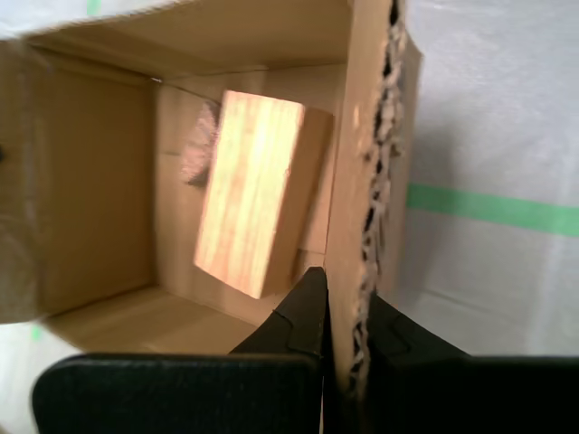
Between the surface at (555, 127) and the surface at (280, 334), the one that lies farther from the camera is the surface at (555, 127).
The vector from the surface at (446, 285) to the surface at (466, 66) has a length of 131 millimetres.
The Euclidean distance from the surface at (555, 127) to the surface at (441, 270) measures 99 millimetres.
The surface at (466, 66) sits 202 millimetres from the camera.
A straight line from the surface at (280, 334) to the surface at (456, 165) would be 182 millimetres long.
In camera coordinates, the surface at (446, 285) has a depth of 214 millimetres.
